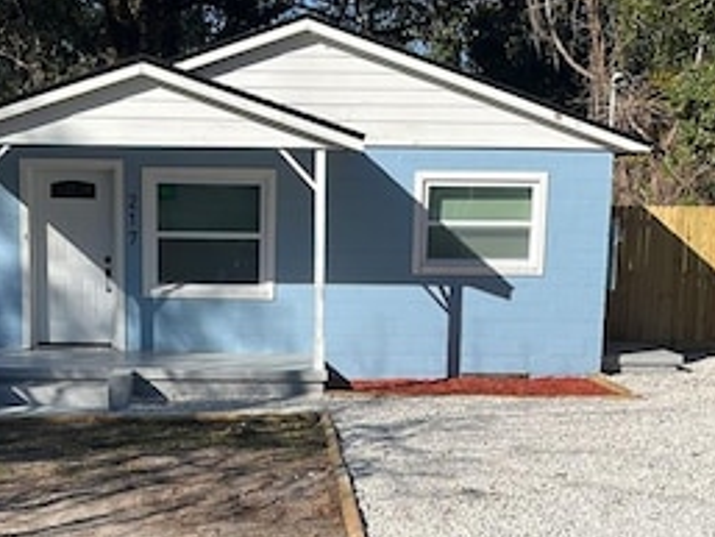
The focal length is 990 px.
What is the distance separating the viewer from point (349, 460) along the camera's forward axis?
6.85 m

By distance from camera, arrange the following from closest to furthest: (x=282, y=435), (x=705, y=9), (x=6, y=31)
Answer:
(x=282, y=435)
(x=705, y=9)
(x=6, y=31)

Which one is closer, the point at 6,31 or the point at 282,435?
the point at 282,435

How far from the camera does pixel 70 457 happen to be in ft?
22.8

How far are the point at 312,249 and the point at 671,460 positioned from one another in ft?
14.2

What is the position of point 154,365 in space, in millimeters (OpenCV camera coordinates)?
(-1939, 925, 9281)

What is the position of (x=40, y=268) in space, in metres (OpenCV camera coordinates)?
(-3.27, 0.00, 9.97)

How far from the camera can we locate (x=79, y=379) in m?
8.93

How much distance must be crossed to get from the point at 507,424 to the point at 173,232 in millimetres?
3954

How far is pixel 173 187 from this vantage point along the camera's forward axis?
32.9 ft

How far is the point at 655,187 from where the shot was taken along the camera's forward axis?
18.1 m

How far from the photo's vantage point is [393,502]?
5.81 metres

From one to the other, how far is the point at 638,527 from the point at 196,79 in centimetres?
537

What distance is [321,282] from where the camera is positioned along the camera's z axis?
9.42 meters

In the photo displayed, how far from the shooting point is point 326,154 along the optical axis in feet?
32.7

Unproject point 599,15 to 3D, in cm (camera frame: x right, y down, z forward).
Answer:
(490, -517, 2098)

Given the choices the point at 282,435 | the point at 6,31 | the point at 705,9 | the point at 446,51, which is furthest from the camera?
the point at 446,51

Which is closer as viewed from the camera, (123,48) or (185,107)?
(185,107)

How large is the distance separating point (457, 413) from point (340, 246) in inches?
90.7

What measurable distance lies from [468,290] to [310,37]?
3.06 meters

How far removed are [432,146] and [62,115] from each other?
3.68 m

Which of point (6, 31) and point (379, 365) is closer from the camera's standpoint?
point (379, 365)

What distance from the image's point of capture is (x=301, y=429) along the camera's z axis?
7.96m
